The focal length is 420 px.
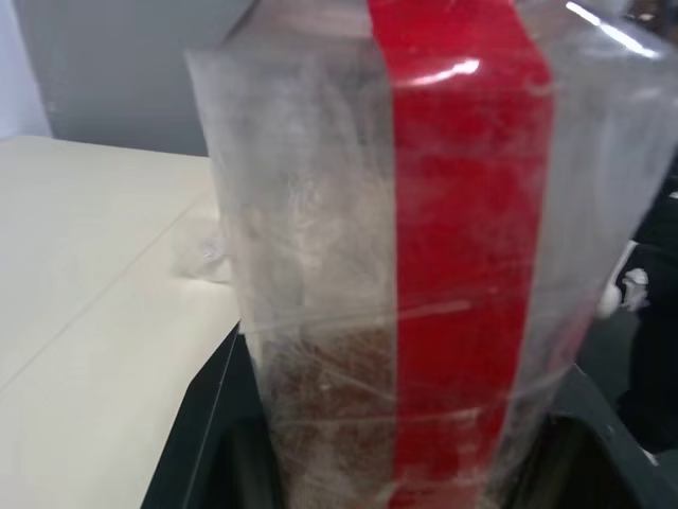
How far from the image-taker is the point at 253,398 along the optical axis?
61 mm

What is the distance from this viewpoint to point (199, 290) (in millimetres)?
387

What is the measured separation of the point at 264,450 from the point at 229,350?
0.017m

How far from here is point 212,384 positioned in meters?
0.063

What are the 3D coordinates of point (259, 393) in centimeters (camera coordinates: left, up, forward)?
(1.2, -2.1, 6.3)

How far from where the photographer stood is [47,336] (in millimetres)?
325

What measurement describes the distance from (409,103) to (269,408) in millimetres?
54

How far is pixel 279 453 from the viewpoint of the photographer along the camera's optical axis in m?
0.064

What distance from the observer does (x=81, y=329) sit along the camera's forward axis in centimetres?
33.4

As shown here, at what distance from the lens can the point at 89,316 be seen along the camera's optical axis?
34.7 centimetres

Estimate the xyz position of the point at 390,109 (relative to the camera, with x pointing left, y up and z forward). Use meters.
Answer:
(-0.008, 0.025, 0.070)

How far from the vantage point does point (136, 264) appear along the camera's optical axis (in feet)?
1.351

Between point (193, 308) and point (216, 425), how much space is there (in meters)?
0.328

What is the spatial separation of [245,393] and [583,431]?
0.161 feet

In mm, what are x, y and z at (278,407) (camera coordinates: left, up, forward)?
(9, -23, 63)

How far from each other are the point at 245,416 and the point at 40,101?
0.898 meters

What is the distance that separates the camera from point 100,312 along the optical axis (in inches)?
13.86
